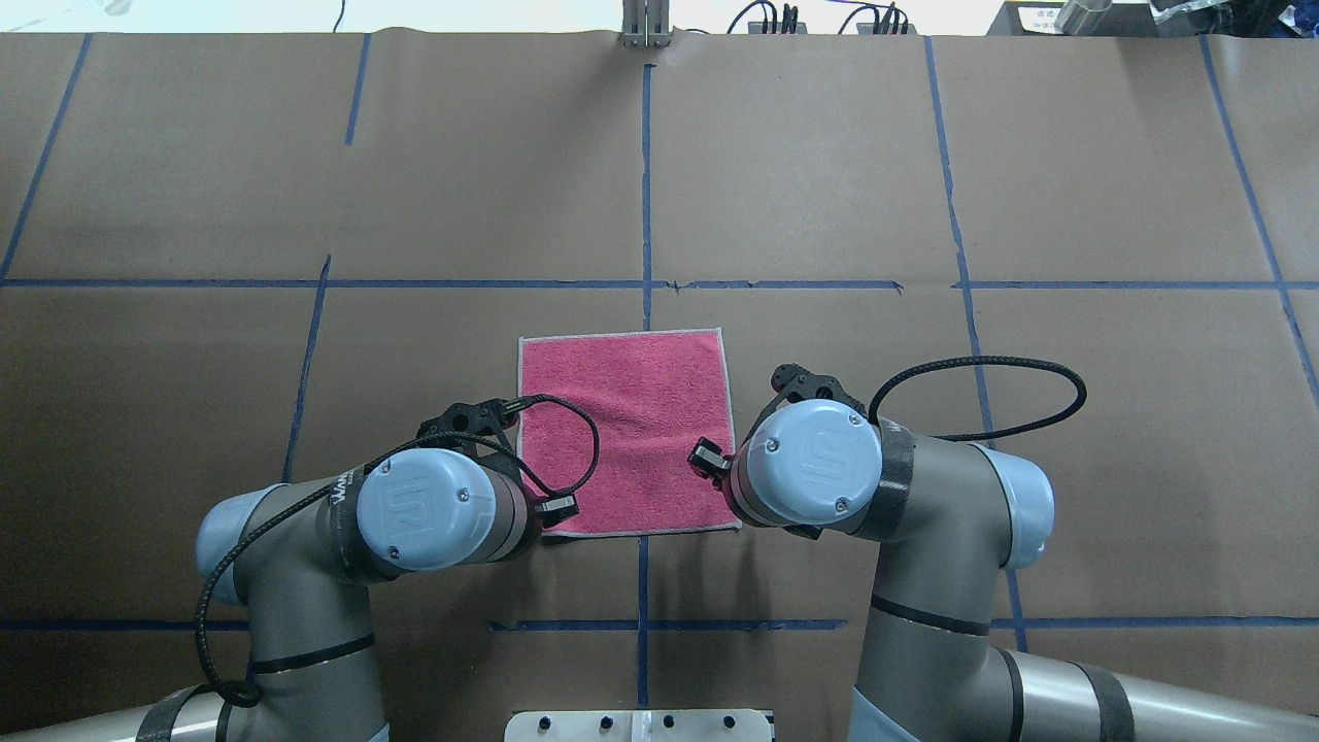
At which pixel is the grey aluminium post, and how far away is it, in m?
(645, 23), 0.989 m
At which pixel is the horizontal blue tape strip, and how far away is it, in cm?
(5, 281), 89.0 cm
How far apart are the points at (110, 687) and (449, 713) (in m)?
0.346
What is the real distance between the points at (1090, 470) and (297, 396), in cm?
91.9
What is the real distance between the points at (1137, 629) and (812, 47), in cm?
83.5
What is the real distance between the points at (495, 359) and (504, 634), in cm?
31.0
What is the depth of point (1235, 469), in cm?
82.2
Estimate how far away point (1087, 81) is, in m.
1.021
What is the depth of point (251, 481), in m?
0.804
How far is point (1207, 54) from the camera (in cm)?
102.9
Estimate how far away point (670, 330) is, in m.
0.872
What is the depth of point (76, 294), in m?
0.890
